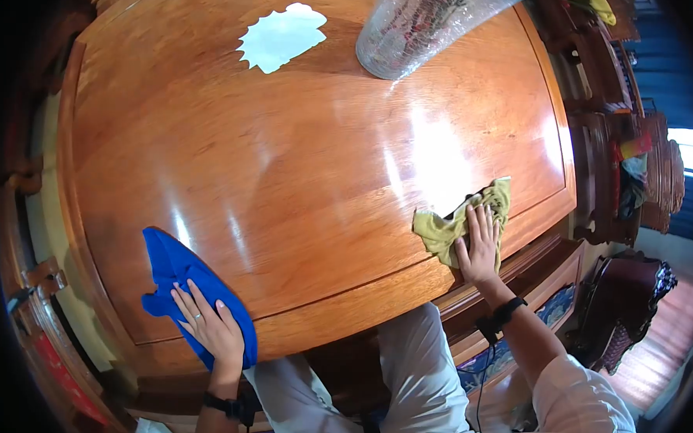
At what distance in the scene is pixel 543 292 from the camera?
64.3 centimetres

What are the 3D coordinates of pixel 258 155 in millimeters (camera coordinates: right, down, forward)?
(-136, -93, 344)

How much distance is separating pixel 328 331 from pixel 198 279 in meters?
0.25

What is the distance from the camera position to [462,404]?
13.91 inches

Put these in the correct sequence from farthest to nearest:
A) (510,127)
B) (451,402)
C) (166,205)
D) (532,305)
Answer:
(532,305)
(510,127)
(451,402)
(166,205)

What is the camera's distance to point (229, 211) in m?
0.35

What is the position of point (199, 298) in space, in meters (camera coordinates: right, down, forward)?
(-0.248, 0.135, 0.330)

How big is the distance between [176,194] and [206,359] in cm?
32.0

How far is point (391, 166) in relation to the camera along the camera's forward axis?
0.39 meters

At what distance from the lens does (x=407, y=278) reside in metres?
0.43

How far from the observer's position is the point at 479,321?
392 mm

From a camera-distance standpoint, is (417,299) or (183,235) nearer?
(183,235)

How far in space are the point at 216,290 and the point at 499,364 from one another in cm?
93.5

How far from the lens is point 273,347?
390 millimetres

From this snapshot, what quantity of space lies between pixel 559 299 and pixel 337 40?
118.6 cm

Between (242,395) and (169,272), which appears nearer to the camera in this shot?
(169,272)

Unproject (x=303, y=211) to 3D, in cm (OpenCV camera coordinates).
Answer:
(-6.7, -0.7, 36.9)

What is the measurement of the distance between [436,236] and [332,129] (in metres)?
0.26

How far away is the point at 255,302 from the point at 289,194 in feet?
0.64

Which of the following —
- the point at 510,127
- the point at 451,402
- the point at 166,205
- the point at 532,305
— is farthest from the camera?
the point at 532,305

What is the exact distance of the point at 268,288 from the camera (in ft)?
1.22

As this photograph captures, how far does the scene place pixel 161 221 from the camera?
32.1 cm

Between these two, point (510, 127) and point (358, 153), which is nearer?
point (358, 153)
